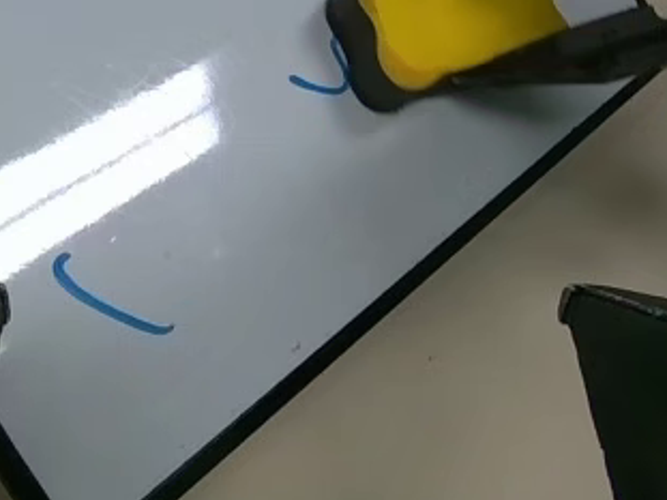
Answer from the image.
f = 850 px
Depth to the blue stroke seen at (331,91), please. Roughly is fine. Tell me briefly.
The depth is 22 centimeters.
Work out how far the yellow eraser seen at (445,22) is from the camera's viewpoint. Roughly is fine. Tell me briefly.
23 centimeters or so.
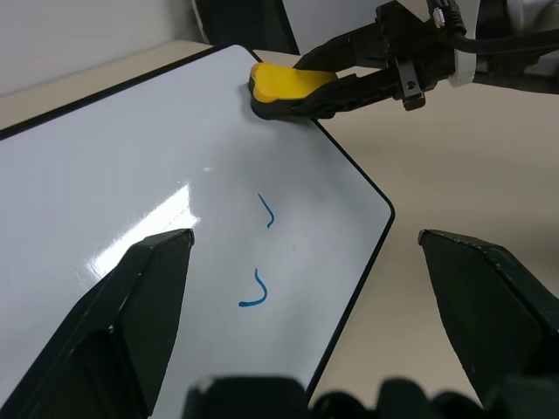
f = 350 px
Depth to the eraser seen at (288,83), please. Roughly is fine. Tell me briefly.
The depth is 25 centimeters.
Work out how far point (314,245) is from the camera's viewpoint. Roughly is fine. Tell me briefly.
24 centimeters or so.
